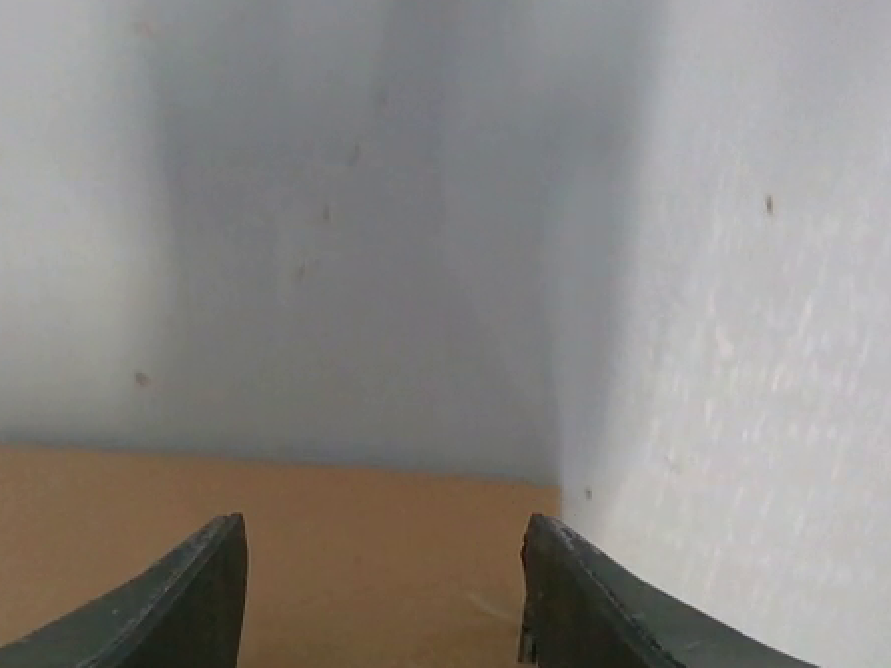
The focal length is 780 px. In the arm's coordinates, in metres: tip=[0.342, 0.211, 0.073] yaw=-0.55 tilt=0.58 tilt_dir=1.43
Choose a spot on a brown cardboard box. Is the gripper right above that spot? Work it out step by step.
Brown cardboard box: pixel (387, 575)
Spot straight below the gripper: (445, 432)
Gap right in the picture ≈ -0.005 m
Gap up in the picture ≈ -0.021 m
Picture right, in the arm's axes = (cos(yaw), sin(yaw)) = (cos(-0.55), sin(-0.55)) = (0.853, -0.523)
Picture up, in the arm's axes = (-sin(yaw), cos(yaw)) = (0.523, 0.853)
Move = gap right × picture right + gap up × picture up = -0.005 × (0.853, -0.523) + (-0.021) × (0.523, 0.853) = (-0.015, -0.015) m
Goal = tip + move = (0.342, 0.211) + (-0.015, -0.015) = (0.327, 0.196) m
Distance to move = √((-0.015)² + (-0.015)²) = 0.021 m
Lined up (within 0.02 m)? 0.021 ≥ 0.02, so no
